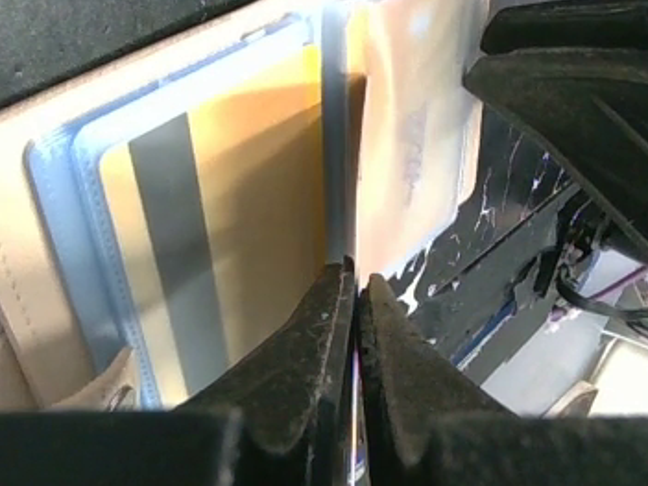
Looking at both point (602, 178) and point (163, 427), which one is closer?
point (163, 427)

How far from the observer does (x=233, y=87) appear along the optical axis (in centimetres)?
14.1

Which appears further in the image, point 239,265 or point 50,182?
point 239,265

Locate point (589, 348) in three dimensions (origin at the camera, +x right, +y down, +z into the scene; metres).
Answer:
(0.285, 0.112, 0.769)

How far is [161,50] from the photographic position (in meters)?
0.126

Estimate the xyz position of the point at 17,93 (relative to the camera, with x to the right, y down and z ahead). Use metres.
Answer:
(-0.047, -0.023, 0.112)

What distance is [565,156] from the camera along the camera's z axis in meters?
0.204

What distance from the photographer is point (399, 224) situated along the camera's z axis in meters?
0.219

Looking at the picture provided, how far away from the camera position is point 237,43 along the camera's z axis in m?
0.138

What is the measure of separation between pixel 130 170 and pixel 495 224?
22.8cm

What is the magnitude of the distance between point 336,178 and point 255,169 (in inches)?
1.26

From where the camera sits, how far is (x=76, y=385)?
0.474ft

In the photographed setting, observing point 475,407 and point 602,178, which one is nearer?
point 475,407

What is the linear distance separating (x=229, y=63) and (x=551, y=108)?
0.331ft

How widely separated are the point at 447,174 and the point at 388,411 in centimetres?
16.4

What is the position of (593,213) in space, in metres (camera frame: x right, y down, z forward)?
(0.172, -0.019, 0.454)

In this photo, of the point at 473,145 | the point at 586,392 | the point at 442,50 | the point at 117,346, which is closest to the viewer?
the point at 117,346

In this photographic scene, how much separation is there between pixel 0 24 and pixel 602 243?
0.445 m

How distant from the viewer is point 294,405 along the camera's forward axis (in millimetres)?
79

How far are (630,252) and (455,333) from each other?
23.1cm

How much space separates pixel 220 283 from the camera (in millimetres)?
164

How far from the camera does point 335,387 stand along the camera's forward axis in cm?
8.9

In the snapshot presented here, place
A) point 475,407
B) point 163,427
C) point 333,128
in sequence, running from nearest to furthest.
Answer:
point 163,427, point 475,407, point 333,128
